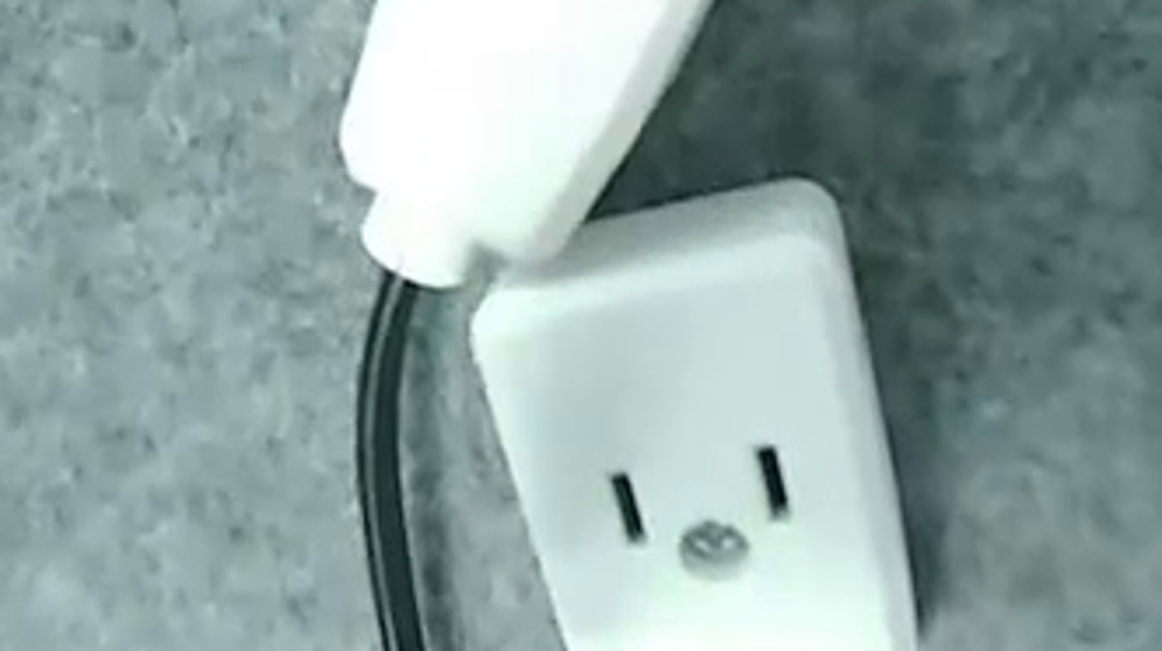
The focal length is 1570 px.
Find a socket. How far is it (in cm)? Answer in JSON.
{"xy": [708, 495], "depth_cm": 12.5}
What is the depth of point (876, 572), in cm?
12.7
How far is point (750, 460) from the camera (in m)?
0.124
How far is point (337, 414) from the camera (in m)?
0.150
